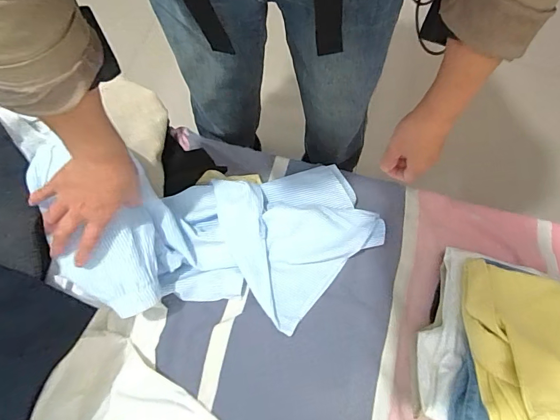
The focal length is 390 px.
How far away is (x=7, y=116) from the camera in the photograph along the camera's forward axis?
0.566 m

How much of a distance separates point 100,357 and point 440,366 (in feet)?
1.544

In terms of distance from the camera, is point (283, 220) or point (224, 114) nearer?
point (283, 220)

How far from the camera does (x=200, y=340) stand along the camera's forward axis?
61.4 cm

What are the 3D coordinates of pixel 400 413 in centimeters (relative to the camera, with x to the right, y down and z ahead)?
(17.2, 28.4, 54.4)

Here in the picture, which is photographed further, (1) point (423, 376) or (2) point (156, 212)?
(2) point (156, 212)

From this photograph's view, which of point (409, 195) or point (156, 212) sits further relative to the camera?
point (409, 195)

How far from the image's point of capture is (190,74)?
2.299ft

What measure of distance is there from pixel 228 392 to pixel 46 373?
219 mm

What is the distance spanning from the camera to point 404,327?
576 millimetres

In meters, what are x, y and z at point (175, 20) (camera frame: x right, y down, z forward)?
(-0.144, -0.272, 0.581)

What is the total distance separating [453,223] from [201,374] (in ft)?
1.477

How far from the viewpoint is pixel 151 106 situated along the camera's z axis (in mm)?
682

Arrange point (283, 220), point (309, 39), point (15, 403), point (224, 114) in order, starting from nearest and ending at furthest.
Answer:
point (15, 403) → point (309, 39) → point (283, 220) → point (224, 114)

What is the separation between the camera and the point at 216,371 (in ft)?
1.963

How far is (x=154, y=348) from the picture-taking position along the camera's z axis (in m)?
0.615

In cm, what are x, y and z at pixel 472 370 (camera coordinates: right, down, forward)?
(23.3, 19.3, 45.0)

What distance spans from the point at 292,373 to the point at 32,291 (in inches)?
13.21

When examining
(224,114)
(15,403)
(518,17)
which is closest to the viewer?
(518,17)

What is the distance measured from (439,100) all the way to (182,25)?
397 millimetres

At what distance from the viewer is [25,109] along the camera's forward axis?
0.375 meters

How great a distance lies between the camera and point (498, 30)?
0.296 meters

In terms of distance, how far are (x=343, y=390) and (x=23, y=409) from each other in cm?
36.9
